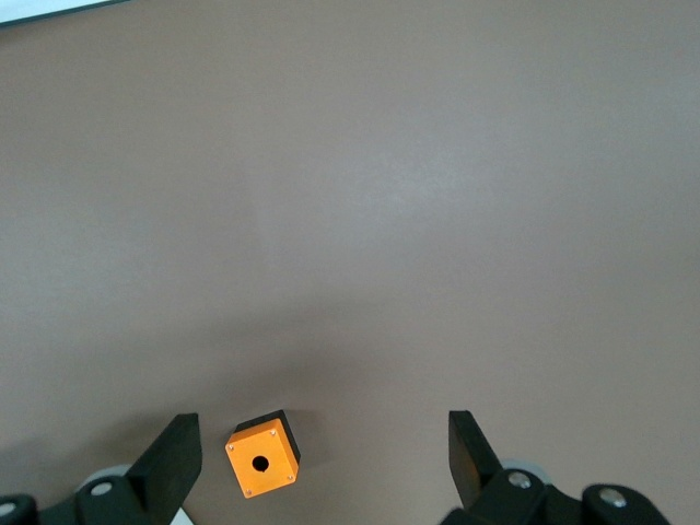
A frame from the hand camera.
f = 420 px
Prompt: Tell me how far into the scene the orange box at (263,453) sits, measured from the camera. Report lengths in inches.
Response: 21.6 inches

Prompt: How far does the camera sit from the spot at (592,254) (inches)?
Response: 23.3 inches

Prompt: Estimate depth: the spot at (345,451). Report lengths in inches.
Response: 24.1 inches

Prompt: How far back from the lens is the spot at (407,333) (inches)?
Response: 23.6 inches

Prompt: Distance from camera to the spot at (31,333): does it exceed 14 inches?
Response: yep

Prompt: Determine whether the spot at (680,395) is positioned at a distance of less than 10 inches from the camera.
Response: nope

Prompt: Report the point-to-point distance between the spot at (127,189) and the orange box at (263,453). Report lengths in inches.
Response: 15.8 inches

